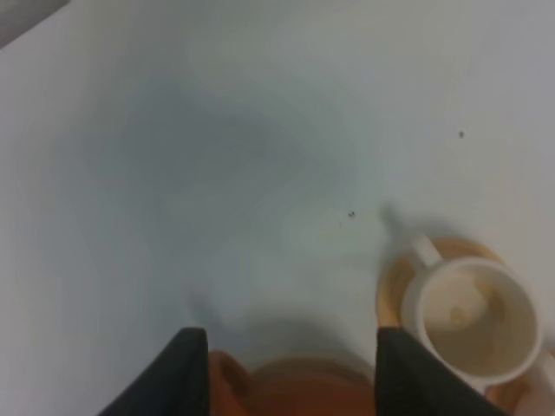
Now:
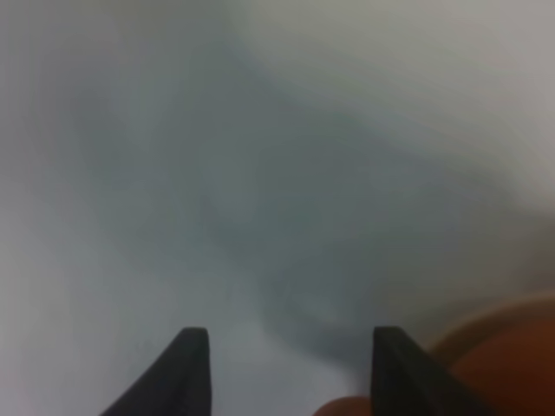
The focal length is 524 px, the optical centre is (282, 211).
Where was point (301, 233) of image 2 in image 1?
[161, 301]
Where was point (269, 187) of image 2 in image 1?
[145, 275]
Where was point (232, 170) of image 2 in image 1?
[125, 266]
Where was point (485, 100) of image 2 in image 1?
[258, 230]
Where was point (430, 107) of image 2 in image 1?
[231, 233]
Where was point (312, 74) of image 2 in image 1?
[170, 215]
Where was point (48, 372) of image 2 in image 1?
[6, 387]
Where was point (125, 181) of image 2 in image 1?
[64, 272]
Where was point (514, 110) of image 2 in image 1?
[273, 235]
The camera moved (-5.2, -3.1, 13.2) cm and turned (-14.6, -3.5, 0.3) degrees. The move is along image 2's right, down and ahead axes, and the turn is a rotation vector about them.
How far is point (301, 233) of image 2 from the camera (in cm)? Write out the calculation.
In image 1: (161, 301)
Lens distortion: small
With the camera's turn undone = (161, 301) rotated by (14.6, 3.5, -0.3) degrees = (196, 167)
Shift in x = 196 - 301 = -105 px
Pixels from centre = 196 - 282 = -86 px
Depth = (focal length * move right - pixels from centre * move ahead) / shift = (524 * (-5.2) - (-86) * 13.2) / (-105) = (-2724.8 - (-1135.2)) / (-105) = -1589.6 / (-105) = 15.1 cm
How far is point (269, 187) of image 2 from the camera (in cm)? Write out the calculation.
In image 1: (145, 275)
Lens distortion: small
With the camera's turn undone = (145, 275) rotated by (14.6, 3.5, -0.3) degrees = (179, 141)
Shift in x = 179 - 269 = -90 px
Pixels from centre = 179 - 282 = -103 px
Depth = (focal length * move right - pixels from centre * move ahead) / shift = (524 * (-5.2) - (-103) * 13.2) / (-90) = (-2724.8 - (-1359.6)) / (-90) = -1365.2 / (-90) = 15.2 cm
